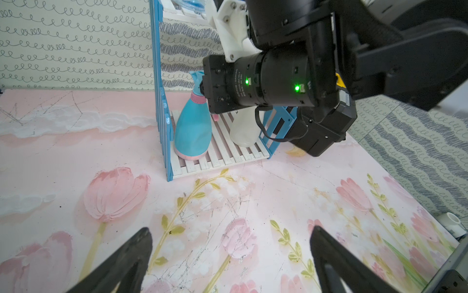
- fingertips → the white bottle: 35 centimeters
